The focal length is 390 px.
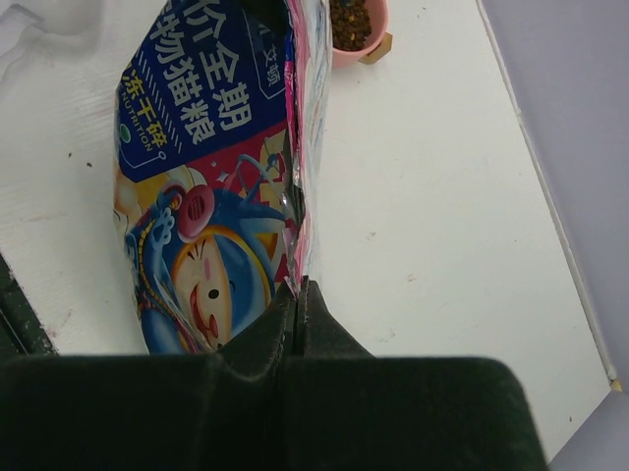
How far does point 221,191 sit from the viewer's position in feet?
0.674

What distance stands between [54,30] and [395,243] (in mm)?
432

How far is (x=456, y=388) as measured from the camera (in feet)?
0.106

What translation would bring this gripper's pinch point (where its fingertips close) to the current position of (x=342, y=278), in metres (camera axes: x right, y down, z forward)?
(0.037, 0.030, 0.330)

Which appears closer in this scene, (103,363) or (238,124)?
(103,363)

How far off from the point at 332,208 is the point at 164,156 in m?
0.276

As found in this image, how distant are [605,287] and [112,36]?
2.682ft

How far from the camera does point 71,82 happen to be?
0.365 m

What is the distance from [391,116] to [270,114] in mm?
380

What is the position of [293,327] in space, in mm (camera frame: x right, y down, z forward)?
(-6, 23, 99)

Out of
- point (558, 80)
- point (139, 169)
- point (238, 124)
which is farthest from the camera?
point (558, 80)

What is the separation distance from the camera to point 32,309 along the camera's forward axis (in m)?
0.346

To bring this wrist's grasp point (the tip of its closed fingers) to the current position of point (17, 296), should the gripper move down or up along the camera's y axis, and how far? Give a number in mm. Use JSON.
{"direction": "down", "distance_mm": 33}

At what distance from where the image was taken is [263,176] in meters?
0.188

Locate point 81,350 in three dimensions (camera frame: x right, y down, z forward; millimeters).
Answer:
(-221, 106, 358)

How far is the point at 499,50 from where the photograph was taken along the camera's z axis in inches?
24.67

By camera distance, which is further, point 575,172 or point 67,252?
point 575,172

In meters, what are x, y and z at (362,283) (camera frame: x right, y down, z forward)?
(0.057, 0.058, 0.491)

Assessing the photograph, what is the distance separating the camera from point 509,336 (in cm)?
59.9

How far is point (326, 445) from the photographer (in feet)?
0.097

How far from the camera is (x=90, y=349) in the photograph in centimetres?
36.2

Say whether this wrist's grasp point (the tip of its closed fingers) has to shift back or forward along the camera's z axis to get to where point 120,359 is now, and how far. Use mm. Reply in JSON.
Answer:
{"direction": "back", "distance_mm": 114}

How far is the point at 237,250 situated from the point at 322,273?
276 mm

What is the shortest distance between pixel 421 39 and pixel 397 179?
8.43 inches

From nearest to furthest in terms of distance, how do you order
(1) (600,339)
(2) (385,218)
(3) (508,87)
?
(2) (385,218)
(3) (508,87)
(1) (600,339)

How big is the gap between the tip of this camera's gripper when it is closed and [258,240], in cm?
4.8

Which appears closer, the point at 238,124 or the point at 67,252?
the point at 238,124
